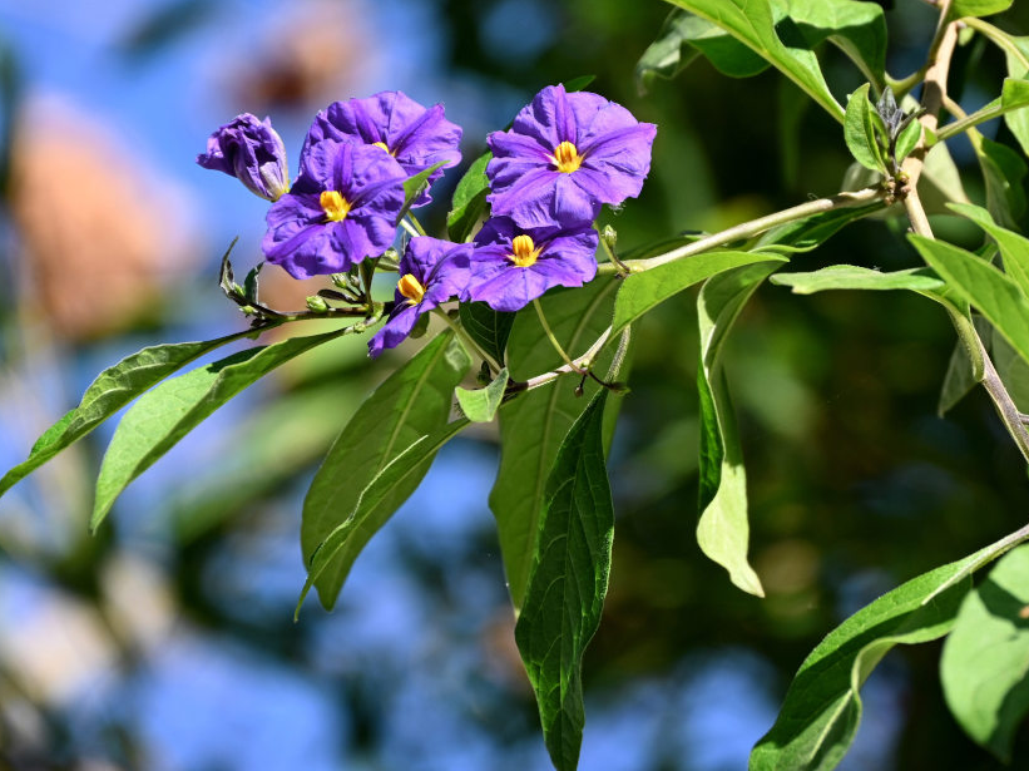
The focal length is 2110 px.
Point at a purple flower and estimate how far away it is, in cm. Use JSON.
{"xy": [567, 159], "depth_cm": 29.9}
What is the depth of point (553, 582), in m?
0.295
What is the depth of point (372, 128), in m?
0.305
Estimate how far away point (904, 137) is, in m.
0.305
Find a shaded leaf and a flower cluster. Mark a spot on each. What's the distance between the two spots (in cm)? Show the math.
Shaded leaf: at (377, 461), depth: about 32.3 cm
Flower cluster: at (419, 139), depth: about 30.5 cm
Difference in the image plane: about 4.9 cm
Depth difference = 32.3 - 30.5 = 1.8 cm
Total distance = sqrt(difference in the image plane^2 + depth difference^2) = sqrt(4.9^2 + 1.8^2) = 5.2 cm
